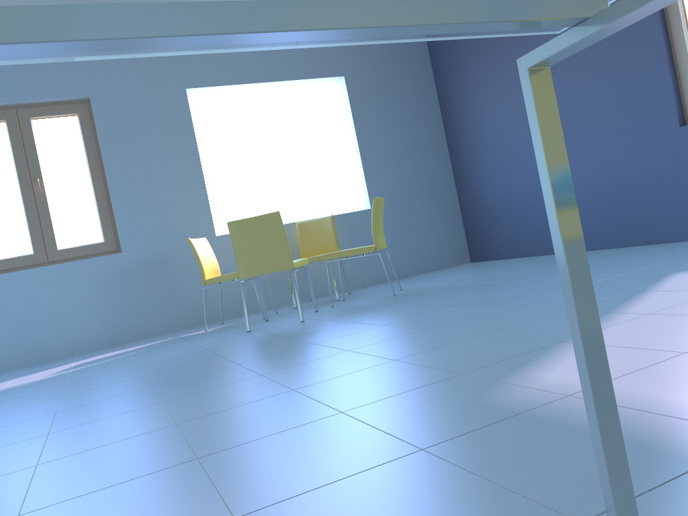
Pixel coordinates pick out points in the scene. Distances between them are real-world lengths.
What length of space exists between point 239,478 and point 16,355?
3.97 metres

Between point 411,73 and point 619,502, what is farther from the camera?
point 411,73

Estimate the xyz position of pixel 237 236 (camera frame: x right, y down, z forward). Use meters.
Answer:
(-0.66, -0.13, 3.71)

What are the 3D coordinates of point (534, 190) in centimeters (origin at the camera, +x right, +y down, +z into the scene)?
(159, -56, 496)

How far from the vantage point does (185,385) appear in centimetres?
227

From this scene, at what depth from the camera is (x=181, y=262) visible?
491 centimetres

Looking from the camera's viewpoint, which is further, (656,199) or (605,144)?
(605,144)

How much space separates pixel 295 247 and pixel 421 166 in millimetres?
1542

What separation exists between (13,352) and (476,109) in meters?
4.32

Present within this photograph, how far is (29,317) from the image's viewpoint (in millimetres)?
4464

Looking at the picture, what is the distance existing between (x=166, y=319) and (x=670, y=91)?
3.96m

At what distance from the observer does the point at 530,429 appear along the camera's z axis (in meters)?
1.08

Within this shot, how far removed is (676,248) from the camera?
354 centimetres

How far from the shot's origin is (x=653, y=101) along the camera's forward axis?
382 centimetres

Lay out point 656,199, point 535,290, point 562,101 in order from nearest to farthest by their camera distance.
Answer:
point 535,290, point 656,199, point 562,101

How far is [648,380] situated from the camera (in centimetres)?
122

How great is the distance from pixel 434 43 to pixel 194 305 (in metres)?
3.40

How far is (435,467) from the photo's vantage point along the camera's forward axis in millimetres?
995

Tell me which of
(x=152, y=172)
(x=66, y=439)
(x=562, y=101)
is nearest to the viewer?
(x=66, y=439)

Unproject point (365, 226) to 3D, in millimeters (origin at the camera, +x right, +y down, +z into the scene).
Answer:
(198, -298, 5571)

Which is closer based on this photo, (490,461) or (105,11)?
(105,11)

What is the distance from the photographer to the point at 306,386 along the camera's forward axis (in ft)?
5.95

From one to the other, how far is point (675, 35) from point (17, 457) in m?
4.04
